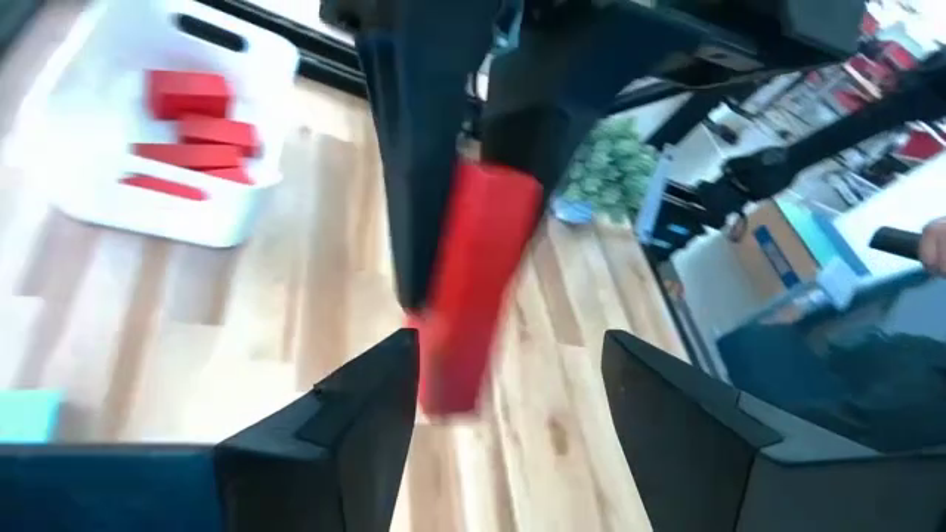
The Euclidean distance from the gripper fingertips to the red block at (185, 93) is 42.4 centimeters.
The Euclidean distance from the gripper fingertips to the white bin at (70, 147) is 32.1 centimeters.
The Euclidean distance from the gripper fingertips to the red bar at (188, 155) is 38.6 centimeters.
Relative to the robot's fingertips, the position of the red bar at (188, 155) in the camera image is higher.
